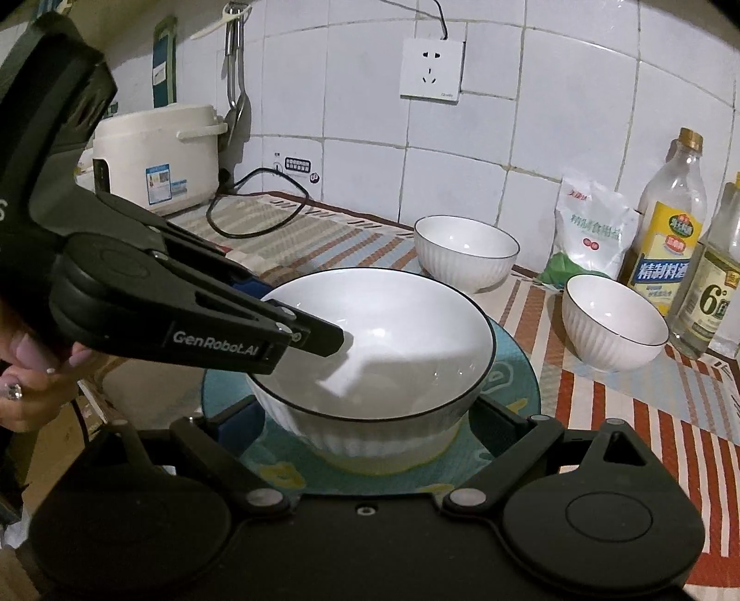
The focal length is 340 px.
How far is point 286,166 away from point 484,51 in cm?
40.4

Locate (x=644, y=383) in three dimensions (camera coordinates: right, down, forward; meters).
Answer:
(0.282, 0.063, 0.258)

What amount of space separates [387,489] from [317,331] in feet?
0.28

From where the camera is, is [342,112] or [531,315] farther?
[342,112]

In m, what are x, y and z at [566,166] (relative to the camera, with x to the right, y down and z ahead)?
(0.256, -0.196, 0.351)

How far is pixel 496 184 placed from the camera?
0.42 metres

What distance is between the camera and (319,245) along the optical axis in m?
0.45

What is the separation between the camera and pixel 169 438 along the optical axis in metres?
0.08

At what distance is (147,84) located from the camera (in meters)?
0.66

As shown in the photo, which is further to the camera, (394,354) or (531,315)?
(531,315)

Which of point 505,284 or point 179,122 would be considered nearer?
point 505,284

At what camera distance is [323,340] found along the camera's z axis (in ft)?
0.54

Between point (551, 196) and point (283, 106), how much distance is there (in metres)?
0.47

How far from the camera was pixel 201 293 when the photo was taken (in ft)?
0.34

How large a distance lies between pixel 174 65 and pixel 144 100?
20.0 cm

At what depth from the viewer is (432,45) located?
34.6 centimetres

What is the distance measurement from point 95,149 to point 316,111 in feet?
1.35

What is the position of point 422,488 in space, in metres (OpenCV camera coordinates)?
(0.028, 0.083, 0.156)

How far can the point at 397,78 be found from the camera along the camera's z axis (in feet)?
1.32

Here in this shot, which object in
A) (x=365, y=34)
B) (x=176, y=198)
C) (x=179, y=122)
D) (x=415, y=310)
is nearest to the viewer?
(x=415, y=310)

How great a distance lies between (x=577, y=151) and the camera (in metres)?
0.33

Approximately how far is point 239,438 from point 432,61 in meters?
0.48

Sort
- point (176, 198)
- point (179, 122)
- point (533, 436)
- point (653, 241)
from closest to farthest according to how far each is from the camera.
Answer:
1. point (533, 436)
2. point (653, 241)
3. point (179, 122)
4. point (176, 198)
